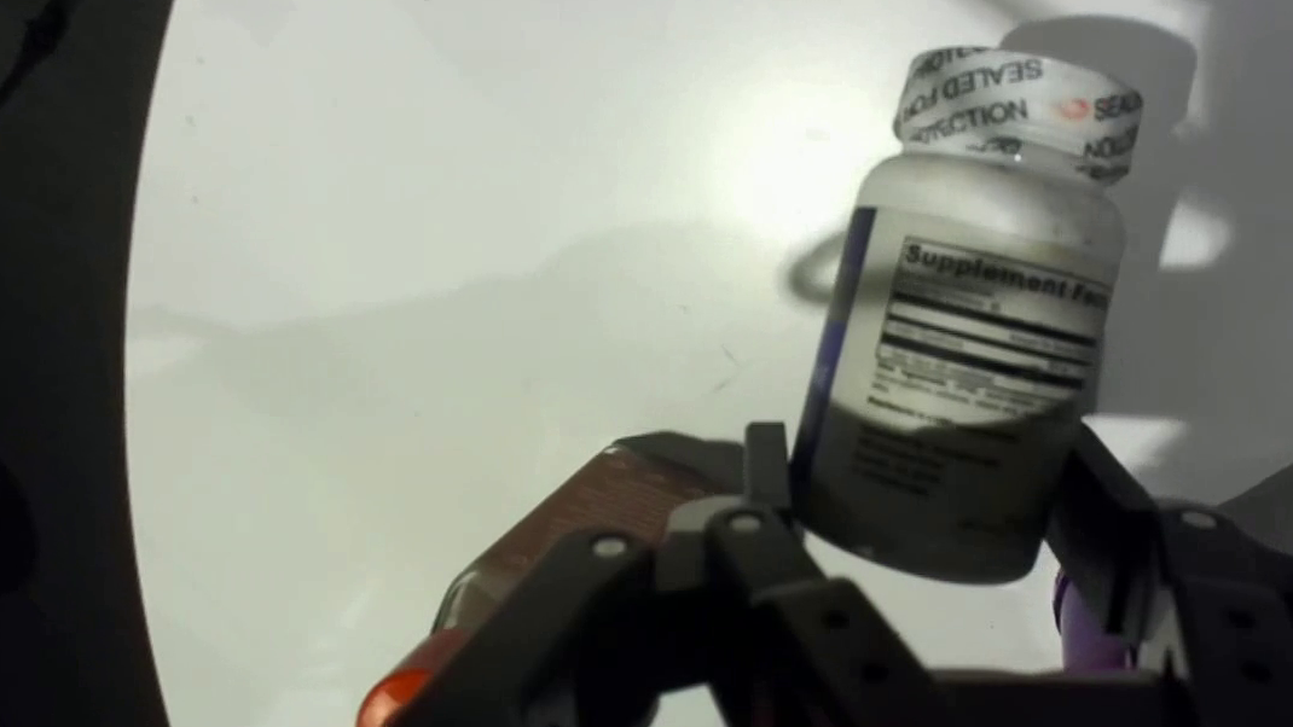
[request] Before the grasp: does the white supplement bottle fit within a 100 millimetres grip aperture? (Y/N)
[reply] Y
[request] How long is the white supplement bottle?
[reply] It's about 83 millimetres long.
